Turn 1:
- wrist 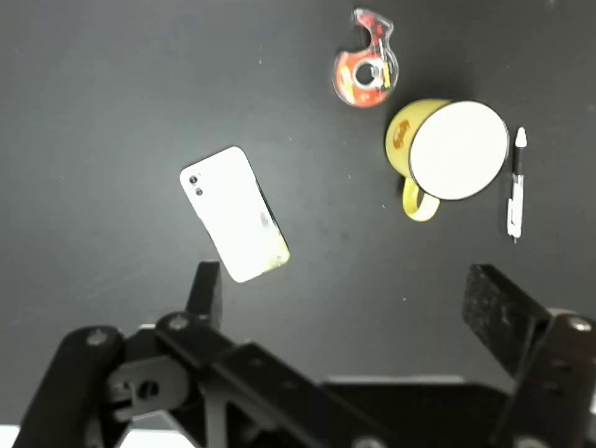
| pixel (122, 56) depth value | 442 mm |
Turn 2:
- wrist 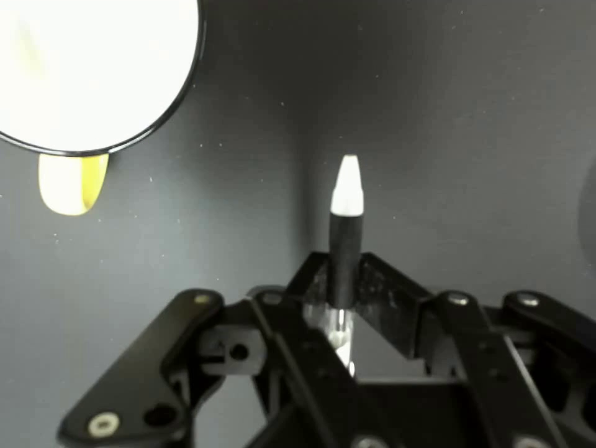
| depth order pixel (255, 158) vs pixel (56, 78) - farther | pixel (255, 158) |
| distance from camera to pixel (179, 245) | 269 mm |
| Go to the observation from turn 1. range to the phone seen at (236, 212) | 511 mm |
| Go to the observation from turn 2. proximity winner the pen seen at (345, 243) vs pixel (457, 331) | pixel (457, 331) |
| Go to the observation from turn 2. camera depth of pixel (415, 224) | 299 mm |
